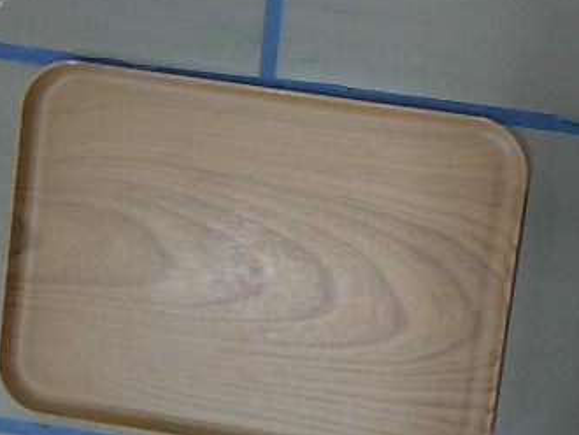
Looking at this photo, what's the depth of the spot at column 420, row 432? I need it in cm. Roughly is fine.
approx. 50 cm
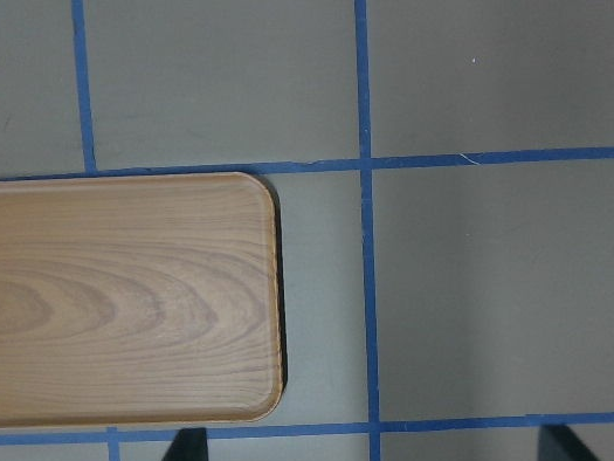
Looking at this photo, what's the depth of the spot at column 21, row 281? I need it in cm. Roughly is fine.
approx. 50 cm
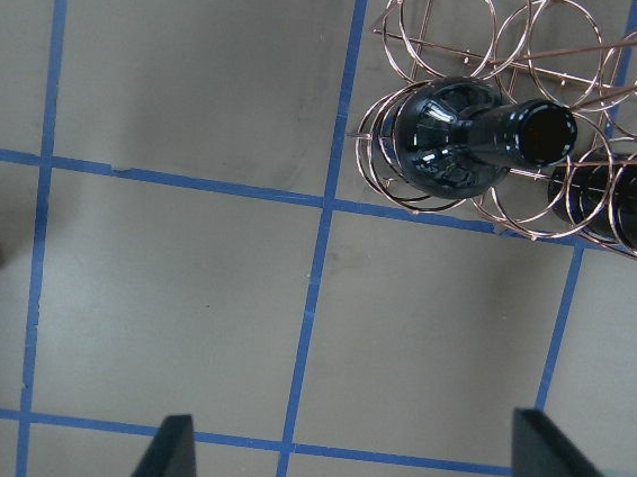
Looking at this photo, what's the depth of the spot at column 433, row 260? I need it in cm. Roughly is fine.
approx. 48 cm
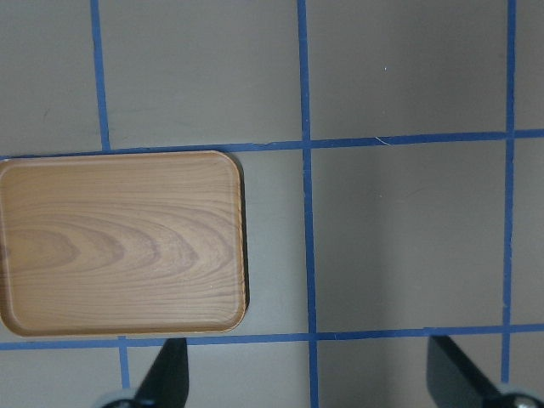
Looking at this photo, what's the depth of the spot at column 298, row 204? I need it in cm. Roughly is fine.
approx. 48 cm
